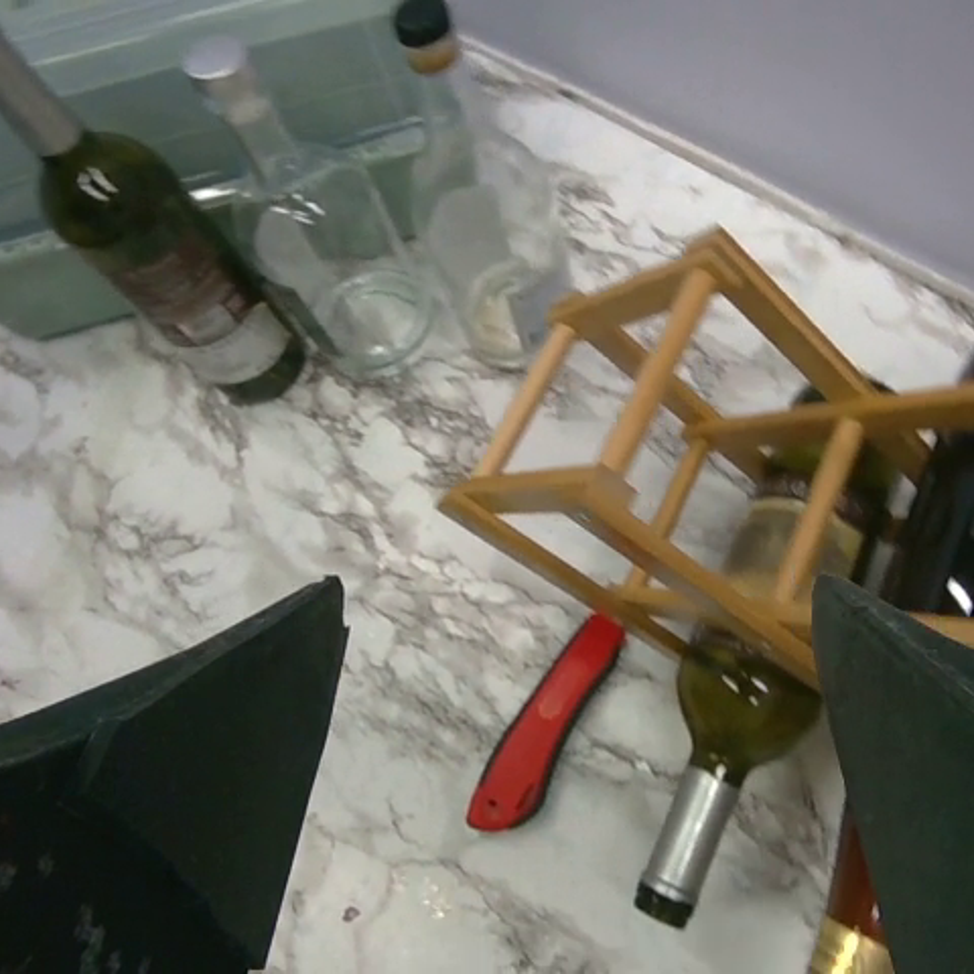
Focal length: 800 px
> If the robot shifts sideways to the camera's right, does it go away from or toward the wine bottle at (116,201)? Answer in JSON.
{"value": "away from"}
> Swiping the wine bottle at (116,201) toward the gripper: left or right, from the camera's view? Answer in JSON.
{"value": "right"}
